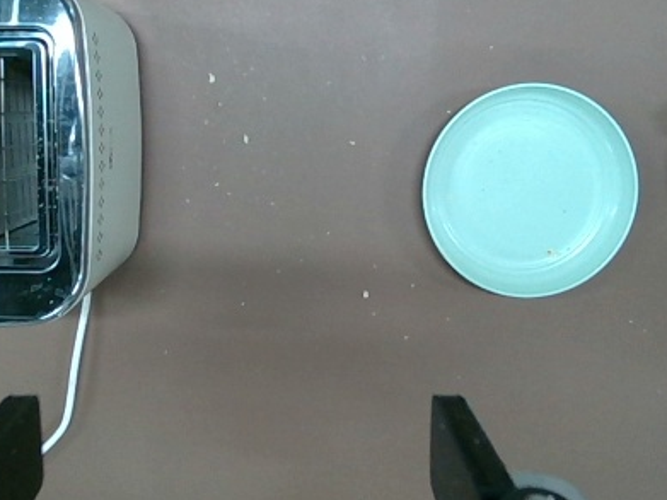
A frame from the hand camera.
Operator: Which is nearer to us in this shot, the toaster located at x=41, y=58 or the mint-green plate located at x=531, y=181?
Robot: The toaster
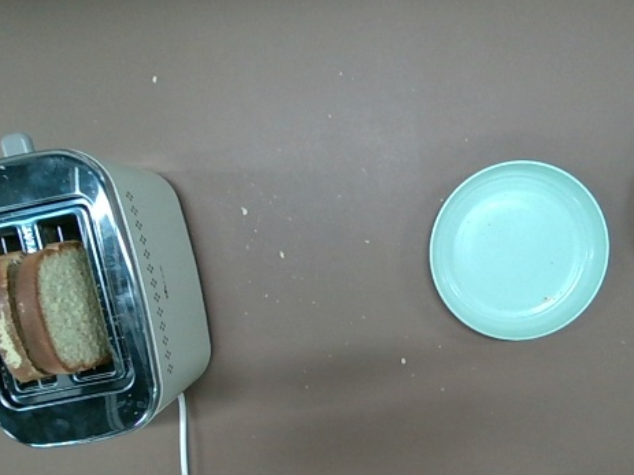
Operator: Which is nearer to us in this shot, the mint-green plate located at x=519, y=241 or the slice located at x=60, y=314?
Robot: The slice
